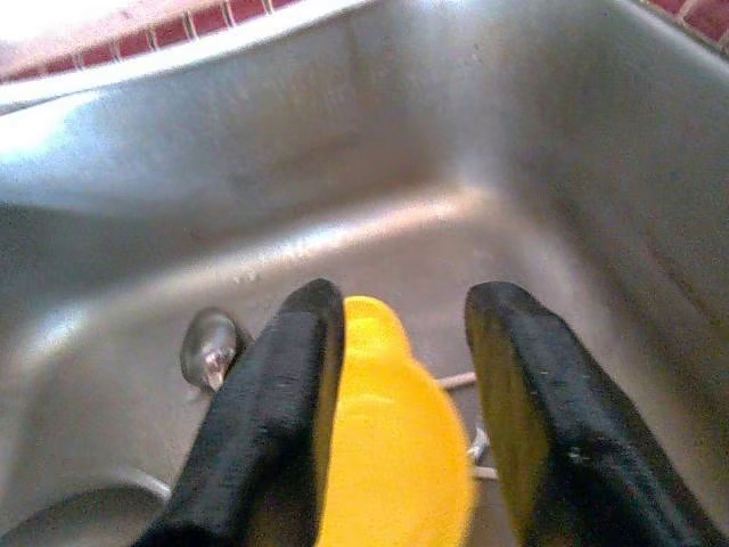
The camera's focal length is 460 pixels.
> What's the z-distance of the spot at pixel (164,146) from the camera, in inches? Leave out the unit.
9.4
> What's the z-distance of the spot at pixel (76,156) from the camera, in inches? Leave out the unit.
9.2
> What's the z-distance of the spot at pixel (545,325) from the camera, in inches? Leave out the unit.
2.9
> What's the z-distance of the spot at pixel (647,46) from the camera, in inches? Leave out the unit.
6.0
